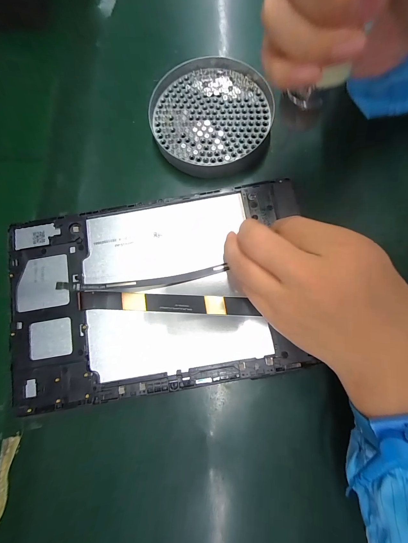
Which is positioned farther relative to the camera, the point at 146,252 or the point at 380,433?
the point at 146,252

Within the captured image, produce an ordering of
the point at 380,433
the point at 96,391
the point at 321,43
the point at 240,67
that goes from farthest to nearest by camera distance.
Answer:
the point at 240,67 → the point at 96,391 → the point at 380,433 → the point at 321,43

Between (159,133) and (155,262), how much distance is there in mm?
131

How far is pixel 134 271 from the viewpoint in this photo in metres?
0.197

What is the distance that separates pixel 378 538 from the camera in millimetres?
133

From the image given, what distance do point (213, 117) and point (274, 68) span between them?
124mm

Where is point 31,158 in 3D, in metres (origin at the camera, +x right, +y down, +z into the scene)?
(-0.178, -0.117, 0.258)

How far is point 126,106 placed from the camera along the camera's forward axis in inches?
10.20

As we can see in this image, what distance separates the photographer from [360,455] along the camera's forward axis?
15.3cm

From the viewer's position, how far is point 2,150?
26.1cm

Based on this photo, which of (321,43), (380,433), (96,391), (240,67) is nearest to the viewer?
(321,43)

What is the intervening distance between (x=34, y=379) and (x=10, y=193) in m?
0.194

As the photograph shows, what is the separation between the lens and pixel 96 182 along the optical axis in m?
0.245

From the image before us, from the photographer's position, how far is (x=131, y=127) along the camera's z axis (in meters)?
0.251

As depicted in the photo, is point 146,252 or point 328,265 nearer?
point 328,265

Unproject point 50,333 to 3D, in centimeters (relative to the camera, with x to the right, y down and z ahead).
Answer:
(-11.7, 4.7, 19.1)

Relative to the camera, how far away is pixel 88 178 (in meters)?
0.244

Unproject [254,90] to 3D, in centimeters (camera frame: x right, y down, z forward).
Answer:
(4.9, -17.4, 23.9)

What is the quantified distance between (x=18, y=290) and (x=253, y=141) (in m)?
0.238

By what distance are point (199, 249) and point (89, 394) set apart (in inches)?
5.30

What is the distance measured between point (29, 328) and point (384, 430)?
239 millimetres

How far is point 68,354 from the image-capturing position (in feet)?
0.614

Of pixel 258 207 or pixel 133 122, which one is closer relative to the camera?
pixel 258 207
